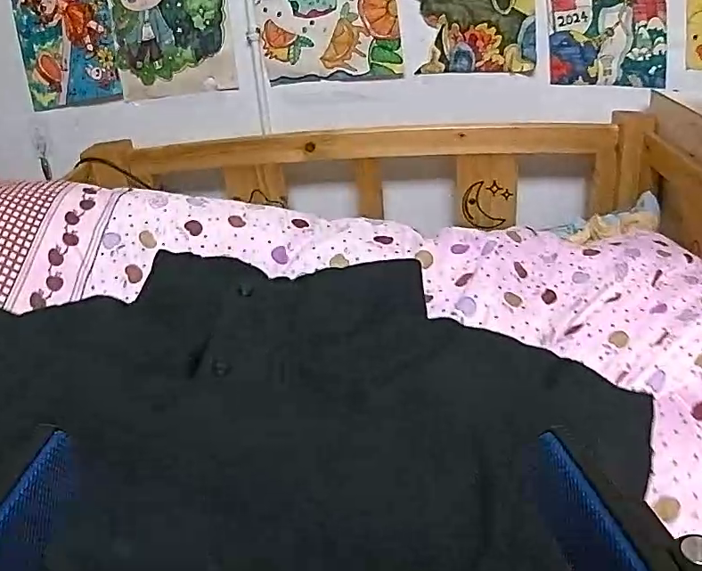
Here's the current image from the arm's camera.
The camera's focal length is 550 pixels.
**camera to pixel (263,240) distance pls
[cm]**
54.0 cm

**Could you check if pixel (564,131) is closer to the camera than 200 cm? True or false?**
true

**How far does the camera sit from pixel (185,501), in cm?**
25.7 cm

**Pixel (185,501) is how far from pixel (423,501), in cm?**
12.5 cm

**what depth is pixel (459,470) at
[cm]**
28.9 cm

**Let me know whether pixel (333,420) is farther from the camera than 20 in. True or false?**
false

